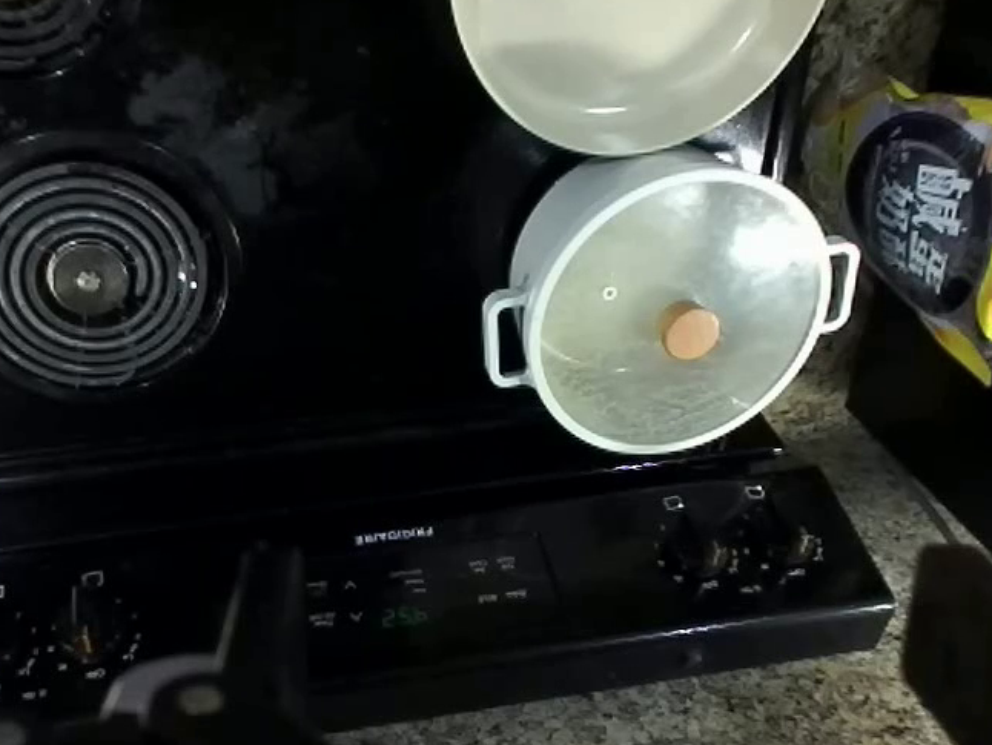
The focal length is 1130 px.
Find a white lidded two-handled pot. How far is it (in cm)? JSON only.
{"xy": [627, 367], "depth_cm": 88.2}
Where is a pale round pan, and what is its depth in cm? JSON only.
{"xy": [627, 20], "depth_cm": 81.8}
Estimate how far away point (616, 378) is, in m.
0.880
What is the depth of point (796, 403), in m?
1.153
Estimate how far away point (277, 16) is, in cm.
78.2
